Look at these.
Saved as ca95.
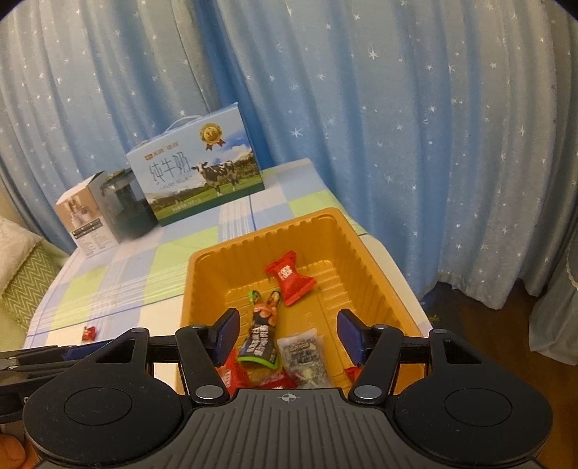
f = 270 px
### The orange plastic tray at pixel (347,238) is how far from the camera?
It's roughly 0.311 m from the lens.

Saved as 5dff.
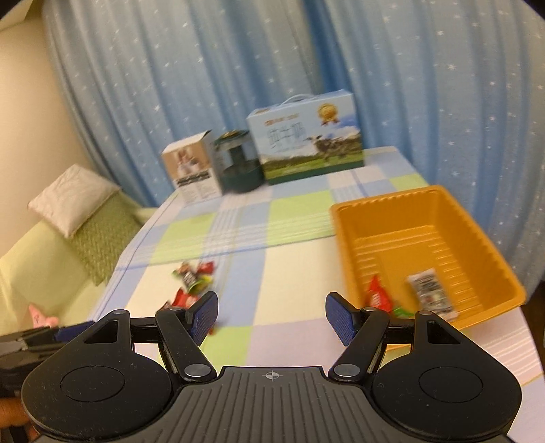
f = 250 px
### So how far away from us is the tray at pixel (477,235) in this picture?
Its depth is about 0.271 m.

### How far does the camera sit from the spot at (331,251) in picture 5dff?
I'd say 0.434 m.

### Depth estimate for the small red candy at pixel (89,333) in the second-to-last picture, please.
Somewhere near 0.366 m.

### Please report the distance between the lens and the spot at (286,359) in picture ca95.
About 0.254 m from the camera.

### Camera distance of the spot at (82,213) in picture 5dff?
I'd say 1.042 m.

